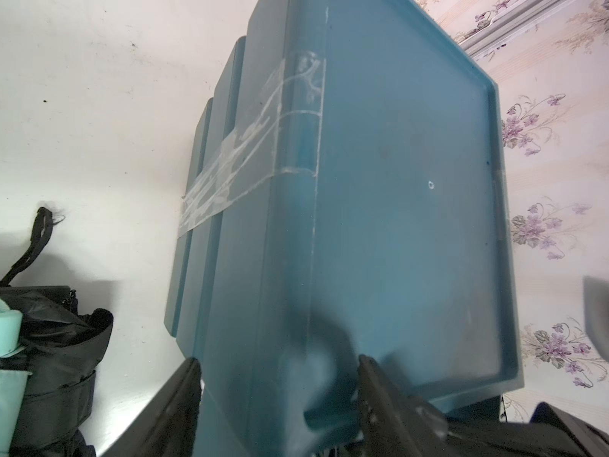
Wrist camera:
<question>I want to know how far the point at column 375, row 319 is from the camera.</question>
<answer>11 centimetres</answer>
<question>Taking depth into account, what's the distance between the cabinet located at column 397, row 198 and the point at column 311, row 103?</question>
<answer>6 centimetres</answer>
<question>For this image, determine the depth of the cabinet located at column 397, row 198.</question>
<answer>13 centimetres</answer>
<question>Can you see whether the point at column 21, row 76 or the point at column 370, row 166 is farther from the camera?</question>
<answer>the point at column 21, row 76</answer>
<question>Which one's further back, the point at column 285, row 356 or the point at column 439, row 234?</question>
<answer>the point at column 439, row 234</answer>
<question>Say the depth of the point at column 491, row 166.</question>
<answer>20 centimetres</answer>
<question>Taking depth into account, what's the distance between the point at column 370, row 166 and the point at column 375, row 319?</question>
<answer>6 centimetres</answer>
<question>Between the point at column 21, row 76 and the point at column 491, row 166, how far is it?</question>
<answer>40 centimetres</answer>
